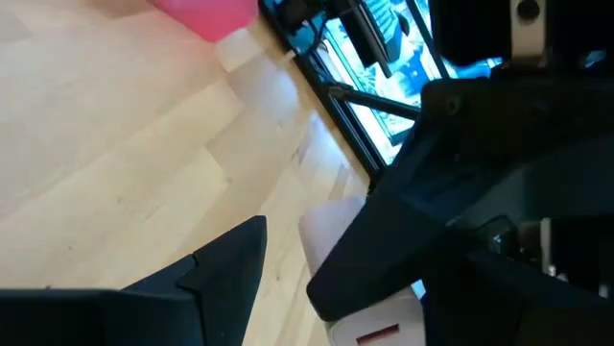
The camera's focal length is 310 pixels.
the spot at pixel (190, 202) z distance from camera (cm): 28.8
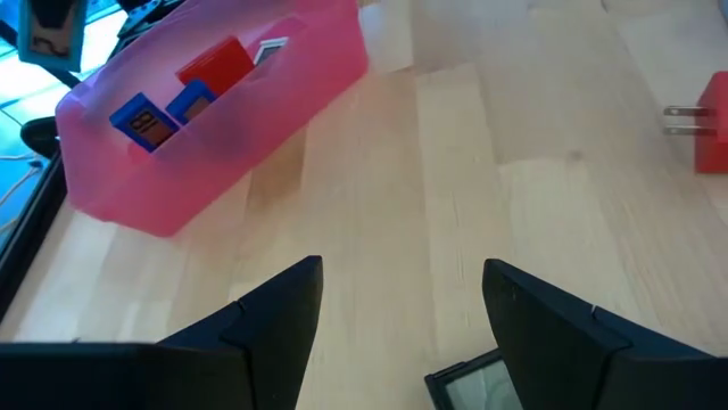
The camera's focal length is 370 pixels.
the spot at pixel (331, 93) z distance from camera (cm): 30.9
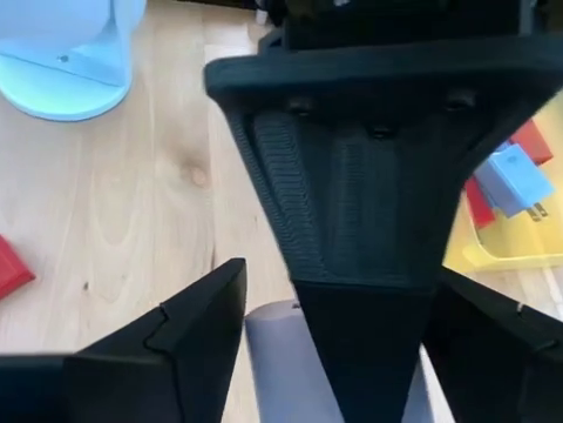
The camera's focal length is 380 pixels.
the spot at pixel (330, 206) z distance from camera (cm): 7.3
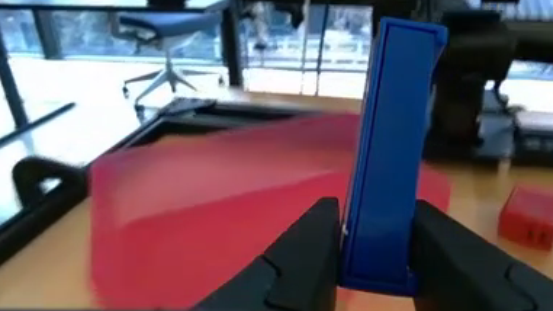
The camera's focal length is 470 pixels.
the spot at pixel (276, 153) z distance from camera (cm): 48.6
